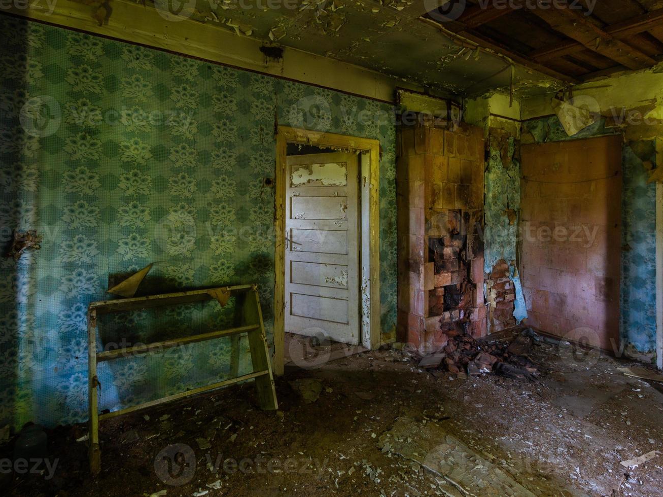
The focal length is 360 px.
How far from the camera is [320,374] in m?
2.96

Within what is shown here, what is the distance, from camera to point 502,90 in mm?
3723

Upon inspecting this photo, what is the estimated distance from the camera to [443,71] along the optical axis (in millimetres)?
3252

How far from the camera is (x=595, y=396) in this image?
2536 millimetres

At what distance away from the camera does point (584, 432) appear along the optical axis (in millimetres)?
2125

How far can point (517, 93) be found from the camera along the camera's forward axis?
380 cm

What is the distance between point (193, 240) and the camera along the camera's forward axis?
2.52m

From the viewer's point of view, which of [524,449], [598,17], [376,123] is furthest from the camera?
[376,123]

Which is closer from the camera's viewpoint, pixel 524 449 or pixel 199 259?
pixel 524 449

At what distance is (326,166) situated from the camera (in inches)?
141

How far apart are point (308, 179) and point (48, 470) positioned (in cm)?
286

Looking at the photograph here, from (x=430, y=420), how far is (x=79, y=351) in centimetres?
220

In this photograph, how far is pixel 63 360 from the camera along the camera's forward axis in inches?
85.3

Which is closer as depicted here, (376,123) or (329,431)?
(329,431)

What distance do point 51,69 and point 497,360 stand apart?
12.2 feet

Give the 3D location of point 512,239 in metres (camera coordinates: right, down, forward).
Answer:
(2.08, -0.10, 4.04)

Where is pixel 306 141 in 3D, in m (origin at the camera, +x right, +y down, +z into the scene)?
(-0.20, -0.87, 2.94)

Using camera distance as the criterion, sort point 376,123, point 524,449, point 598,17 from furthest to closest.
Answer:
point 376,123, point 598,17, point 524,449

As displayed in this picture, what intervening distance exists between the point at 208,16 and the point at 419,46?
1.54m

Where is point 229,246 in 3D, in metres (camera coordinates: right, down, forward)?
(-0.74, -0.02, 2.64)

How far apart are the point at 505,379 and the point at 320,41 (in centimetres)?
301

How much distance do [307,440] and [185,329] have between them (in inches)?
44.2
